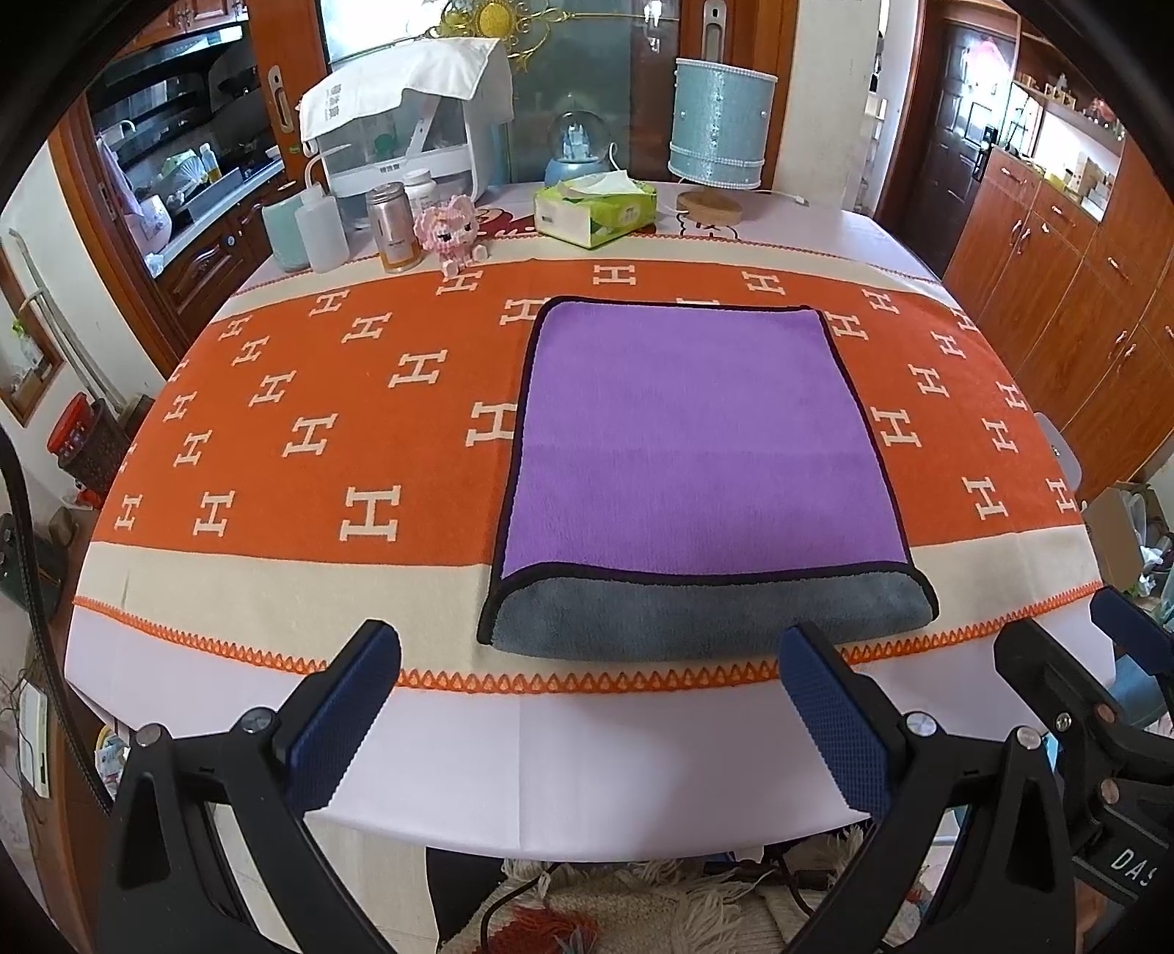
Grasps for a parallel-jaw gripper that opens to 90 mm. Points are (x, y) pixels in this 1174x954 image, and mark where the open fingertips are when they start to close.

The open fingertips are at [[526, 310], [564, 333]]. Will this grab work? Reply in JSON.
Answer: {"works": true}

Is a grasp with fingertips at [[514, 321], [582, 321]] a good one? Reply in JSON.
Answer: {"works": true}

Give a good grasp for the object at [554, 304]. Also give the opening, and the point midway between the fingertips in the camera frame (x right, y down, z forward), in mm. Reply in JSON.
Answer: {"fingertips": [[525, 311], [579, 323]], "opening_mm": 57, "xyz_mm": [-30, -168, 398]}

